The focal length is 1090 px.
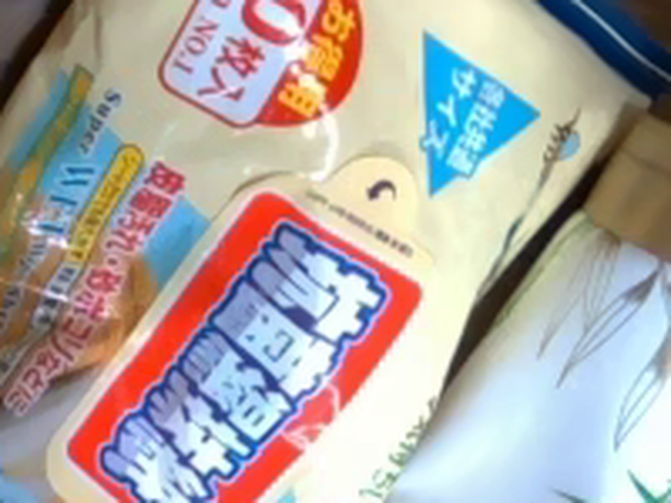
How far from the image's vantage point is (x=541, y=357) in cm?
26.2

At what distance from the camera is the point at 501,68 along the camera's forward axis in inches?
9.27

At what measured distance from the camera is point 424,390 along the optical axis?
0.786ft

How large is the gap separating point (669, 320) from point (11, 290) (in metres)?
0.140

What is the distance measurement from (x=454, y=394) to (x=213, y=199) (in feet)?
0.282

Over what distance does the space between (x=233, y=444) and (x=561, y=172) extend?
91 millimetres

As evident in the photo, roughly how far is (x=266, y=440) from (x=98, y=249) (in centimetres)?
5.5

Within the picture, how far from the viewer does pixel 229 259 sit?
22.4 cm

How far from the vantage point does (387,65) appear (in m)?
0.220

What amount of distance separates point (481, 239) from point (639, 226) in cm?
4.0

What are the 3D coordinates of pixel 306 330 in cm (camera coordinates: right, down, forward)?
(-0.6, 1.6, 22.7)

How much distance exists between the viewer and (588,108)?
252 millimetres

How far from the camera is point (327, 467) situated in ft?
0.785

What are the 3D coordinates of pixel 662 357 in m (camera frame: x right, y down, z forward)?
(0.067, 0.023, 0.254)

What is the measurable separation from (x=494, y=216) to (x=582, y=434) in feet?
0.185

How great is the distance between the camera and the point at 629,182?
0.261 m

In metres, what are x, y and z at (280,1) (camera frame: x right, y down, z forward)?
(-0.011, -0.045, 0.207)

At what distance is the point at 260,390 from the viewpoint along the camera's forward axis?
0.233 m
